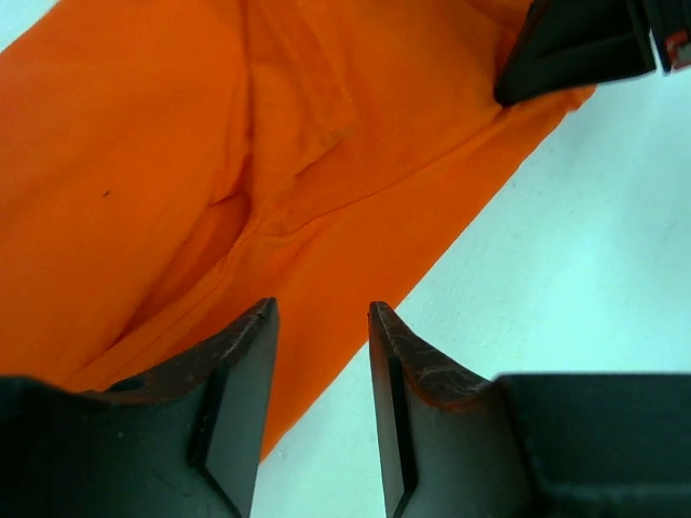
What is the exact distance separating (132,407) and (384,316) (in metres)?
0.086

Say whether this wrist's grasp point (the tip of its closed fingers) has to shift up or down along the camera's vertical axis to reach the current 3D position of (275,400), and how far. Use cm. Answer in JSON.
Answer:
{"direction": "down", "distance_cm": 5.5}

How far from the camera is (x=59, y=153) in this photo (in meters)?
0.181

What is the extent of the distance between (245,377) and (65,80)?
6.45 inches

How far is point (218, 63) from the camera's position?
20.2 centimetres

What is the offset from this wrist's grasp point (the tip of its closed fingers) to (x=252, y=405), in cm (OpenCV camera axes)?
(-1.6, 1.9, -4.2)

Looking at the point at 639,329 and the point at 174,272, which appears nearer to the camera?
the point at 174,272

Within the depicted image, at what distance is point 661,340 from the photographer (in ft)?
1.091

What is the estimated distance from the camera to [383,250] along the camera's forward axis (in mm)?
237

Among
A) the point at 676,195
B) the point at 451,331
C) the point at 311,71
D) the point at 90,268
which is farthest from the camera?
the point at 676,195

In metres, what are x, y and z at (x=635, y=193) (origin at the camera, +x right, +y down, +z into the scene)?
(0.228, -0.053, 0.321)

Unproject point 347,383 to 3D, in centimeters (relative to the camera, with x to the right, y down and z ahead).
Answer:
(0.5, 6.8, 23.9)

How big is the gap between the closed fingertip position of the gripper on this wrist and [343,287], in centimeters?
8.2

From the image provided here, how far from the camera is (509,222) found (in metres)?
0.279

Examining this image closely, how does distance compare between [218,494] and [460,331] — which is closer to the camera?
[218,494]

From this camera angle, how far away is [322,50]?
0.705ft

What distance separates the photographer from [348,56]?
228mm

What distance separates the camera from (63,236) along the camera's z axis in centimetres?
18.4

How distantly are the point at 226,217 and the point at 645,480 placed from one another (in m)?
0.198

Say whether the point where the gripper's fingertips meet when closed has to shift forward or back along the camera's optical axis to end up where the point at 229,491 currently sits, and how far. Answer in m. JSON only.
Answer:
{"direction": "back", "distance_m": 0.063}

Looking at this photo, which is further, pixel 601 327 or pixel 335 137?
pixel 601 327

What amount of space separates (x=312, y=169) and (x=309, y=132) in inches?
0.90

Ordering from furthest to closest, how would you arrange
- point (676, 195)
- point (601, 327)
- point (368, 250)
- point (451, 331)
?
1. point (676, 195)
2. point (601, 327)
3. point (451, 331)
4. point (368, 250)

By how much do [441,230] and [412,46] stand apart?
107 millimetres

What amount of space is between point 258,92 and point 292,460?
0.629 ft

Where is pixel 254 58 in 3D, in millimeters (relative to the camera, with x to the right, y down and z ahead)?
(-41, -100, 207)

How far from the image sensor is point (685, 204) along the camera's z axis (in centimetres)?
34.2
